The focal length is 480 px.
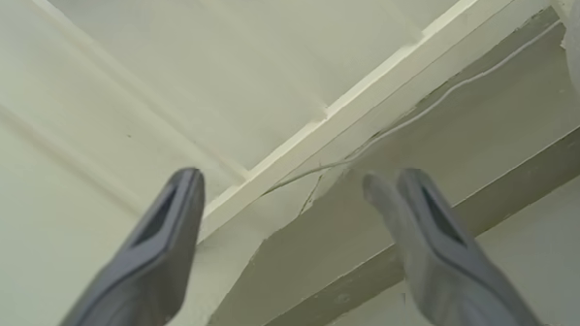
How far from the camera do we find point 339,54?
102.6 centimetres

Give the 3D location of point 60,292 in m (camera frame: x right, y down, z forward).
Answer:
(-0.435, 0.246, 0.899)

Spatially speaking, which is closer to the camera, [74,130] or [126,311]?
[126,311]

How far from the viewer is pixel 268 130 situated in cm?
112.8

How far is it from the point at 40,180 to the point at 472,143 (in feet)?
2.557

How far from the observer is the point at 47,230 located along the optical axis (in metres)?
0.888

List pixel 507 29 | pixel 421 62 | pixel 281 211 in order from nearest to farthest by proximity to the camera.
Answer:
pixel 421 62 → pixel 507 29 → pixel 281 211

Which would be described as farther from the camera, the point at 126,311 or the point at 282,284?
the point at 282,284

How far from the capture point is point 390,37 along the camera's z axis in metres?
0.998

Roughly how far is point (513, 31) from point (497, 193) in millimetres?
392

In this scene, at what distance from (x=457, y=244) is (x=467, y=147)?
750 millimetres

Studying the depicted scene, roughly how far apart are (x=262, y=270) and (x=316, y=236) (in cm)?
15.5

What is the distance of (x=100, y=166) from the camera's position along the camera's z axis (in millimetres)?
918

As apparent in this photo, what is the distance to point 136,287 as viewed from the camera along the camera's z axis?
0.269 ft

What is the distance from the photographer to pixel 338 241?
891 mm

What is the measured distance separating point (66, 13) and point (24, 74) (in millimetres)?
194

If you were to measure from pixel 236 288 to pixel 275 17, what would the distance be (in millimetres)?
592

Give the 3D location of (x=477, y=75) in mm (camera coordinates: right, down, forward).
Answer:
(357, -167, 904)

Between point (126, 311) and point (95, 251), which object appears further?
point (95, 251)

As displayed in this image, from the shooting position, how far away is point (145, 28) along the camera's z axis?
1.005 m

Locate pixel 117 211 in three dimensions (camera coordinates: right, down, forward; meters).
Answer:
(-0.347, 0.097, 0.957)

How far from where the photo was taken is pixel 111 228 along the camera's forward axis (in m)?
0.949

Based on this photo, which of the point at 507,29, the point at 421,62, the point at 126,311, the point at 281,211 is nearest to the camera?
the point at 126,311
